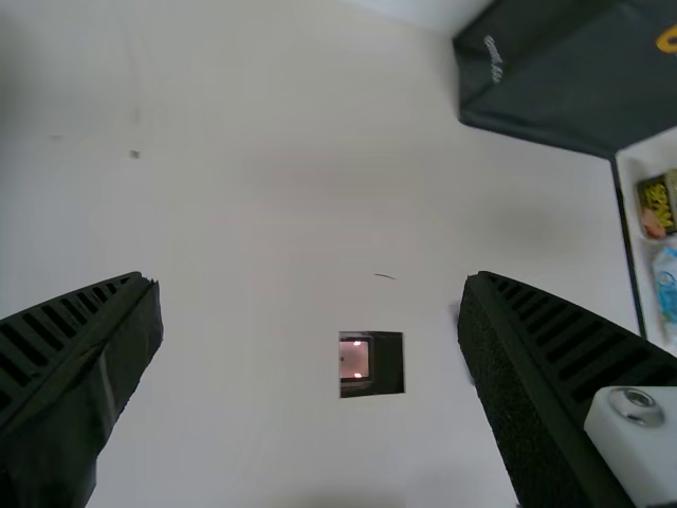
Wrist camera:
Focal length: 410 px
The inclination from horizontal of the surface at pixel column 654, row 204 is 85°.
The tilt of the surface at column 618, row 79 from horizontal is 88°.
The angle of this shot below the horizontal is 63°.
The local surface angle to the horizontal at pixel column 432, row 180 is 0°.
